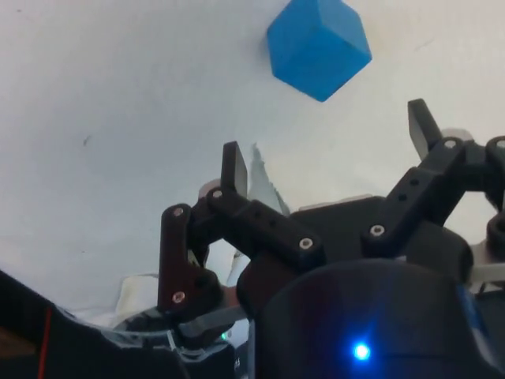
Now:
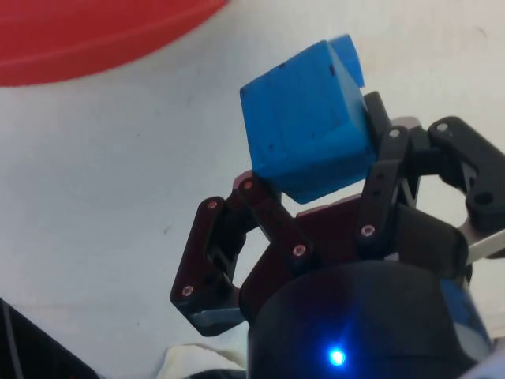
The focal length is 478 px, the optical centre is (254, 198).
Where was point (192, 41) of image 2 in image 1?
out of view
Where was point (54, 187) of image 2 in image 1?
out of view
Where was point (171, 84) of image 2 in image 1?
out of view
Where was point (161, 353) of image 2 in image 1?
[117, 284]
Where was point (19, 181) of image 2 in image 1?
out of view
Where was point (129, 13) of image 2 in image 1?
out of view
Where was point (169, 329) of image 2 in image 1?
[120, 258]
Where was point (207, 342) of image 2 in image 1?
hidden
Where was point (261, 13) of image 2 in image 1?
out of view
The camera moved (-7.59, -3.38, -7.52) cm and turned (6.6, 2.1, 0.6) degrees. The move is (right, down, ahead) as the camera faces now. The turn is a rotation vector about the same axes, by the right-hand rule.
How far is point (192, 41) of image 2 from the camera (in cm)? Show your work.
In image 1: out of view, so can't triangulate
Estimated depth: about 34.6 cm
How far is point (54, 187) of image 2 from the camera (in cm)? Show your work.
In image 1: out of view, so can't triangulate
Estimated depth: about 44.7 cm
